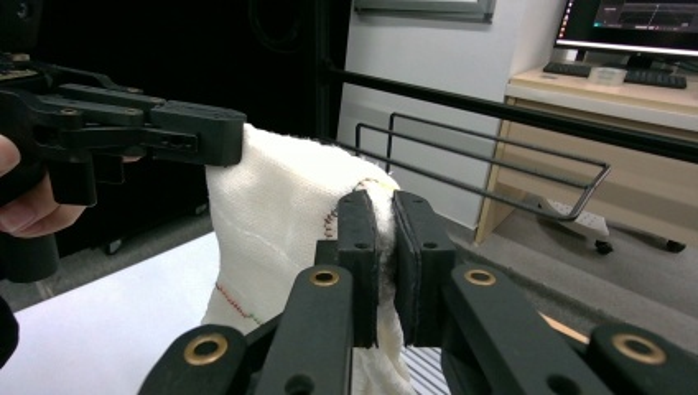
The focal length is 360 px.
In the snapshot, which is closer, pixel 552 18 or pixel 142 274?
pixel 142 274

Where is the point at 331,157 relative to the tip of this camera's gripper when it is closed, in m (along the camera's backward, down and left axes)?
(-0.042, -0.024, 0.016)

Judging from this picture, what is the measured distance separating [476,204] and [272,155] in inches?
59.42

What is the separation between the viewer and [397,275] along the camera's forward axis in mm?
95

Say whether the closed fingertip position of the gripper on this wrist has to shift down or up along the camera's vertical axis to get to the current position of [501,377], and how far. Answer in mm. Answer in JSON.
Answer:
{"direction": "down", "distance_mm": 19}

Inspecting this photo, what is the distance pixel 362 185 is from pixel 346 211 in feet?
0.095

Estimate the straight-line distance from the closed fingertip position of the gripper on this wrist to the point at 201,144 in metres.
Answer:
0.100

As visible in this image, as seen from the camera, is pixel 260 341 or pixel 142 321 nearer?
pixel 260 341

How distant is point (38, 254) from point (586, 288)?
1.661 metres

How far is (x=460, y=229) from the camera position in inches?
65.03

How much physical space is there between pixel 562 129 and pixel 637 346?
1.053 metres

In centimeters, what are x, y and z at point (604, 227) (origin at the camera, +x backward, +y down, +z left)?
(-157.7, 13.7, -114.0)

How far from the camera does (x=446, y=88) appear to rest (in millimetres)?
1444

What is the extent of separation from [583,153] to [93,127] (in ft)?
4.691

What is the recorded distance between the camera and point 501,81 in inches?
50.93

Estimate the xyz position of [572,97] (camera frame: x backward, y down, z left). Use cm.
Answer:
(-115.1, -32.2, -72.5)

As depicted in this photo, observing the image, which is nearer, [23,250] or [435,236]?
[435,236]

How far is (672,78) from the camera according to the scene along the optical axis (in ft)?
3.985

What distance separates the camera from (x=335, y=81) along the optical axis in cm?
149.4

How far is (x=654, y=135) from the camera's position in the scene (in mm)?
826

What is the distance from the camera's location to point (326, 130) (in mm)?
1636

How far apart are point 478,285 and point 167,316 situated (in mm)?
487

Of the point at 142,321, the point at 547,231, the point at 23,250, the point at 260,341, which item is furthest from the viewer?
the point at 547,231

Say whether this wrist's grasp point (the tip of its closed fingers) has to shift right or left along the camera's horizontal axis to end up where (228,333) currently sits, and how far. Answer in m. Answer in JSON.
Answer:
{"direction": "left", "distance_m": 0.028}

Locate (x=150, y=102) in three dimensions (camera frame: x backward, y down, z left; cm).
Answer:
(-17.6, -4.7, 9.8)

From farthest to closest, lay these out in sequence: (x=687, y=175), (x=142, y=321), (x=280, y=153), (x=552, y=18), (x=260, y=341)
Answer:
(x=552, y=18)
(x=687, y=175)
(x=142, y=321)
(x=280, y=153)
(x=260, y=341)

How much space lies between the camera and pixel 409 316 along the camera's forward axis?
0.269 ft
